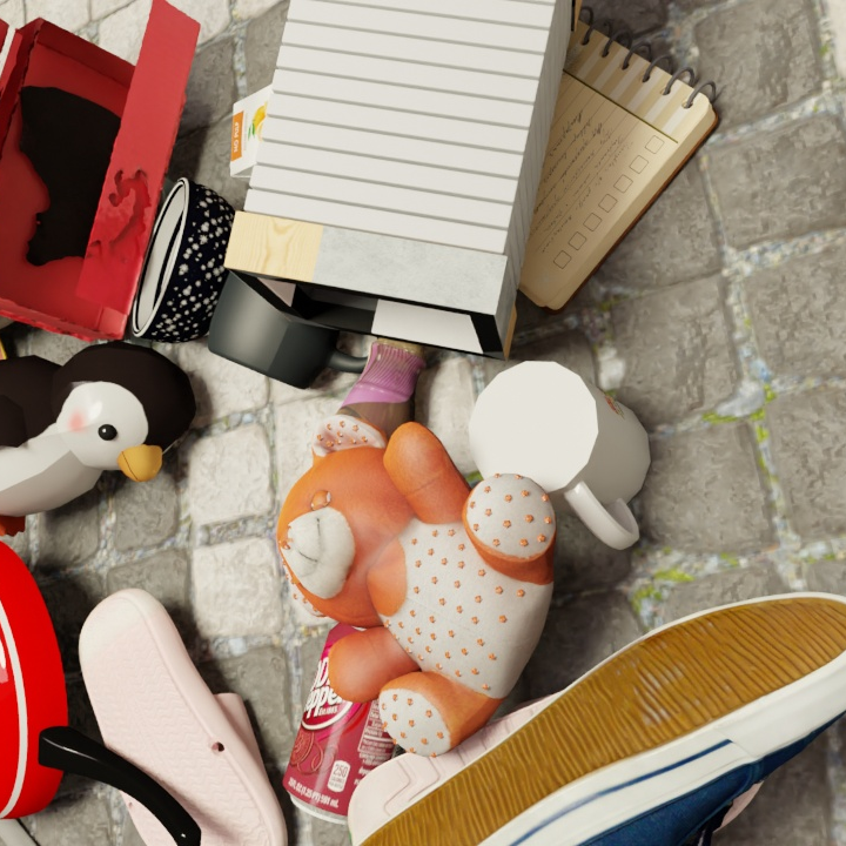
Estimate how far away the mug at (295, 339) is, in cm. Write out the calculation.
Endpoints: (220, 292), (362, 372)
True size ≈ 11.2 cm
Size in pixels = √((362 - 220)² + (372 - 292)²) = 163 px
Focal length ≈ 1080 px
Depth = focal length × true size / size in pixels = 1080 × 11.2 / 163 = 74.2 cm
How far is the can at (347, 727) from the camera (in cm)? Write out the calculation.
Endpoints: (358, 631), (303, 811)
True size ≈ 11.6 cm
Size in pixels = √((358 - 303)² + (811 - 631)²) = 188 px
Depth = focal length × true size / size in pixels = 1080 × 11.6 / 188 = 66.6 cm
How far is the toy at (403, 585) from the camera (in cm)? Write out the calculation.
Endpoints: (416, 421), (416, 754)
True size ≈ 18.4 cm
Size in pixels = 754 - 421 = 333 px
Depth = focal length × true size / size in pixels = 1080 × 18.4 / 333 = 59.7 cm
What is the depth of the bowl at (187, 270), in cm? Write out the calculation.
Endpoints: (206, 186), (163, 342)
True size ≈ 12.0 cm
Size in pixels = √((206 - 163)² + (342 - 186)²) = 162 px
Depth = focal length × true size / size in pixels = 1080 × 12.0 / 162 = 80.0 cm
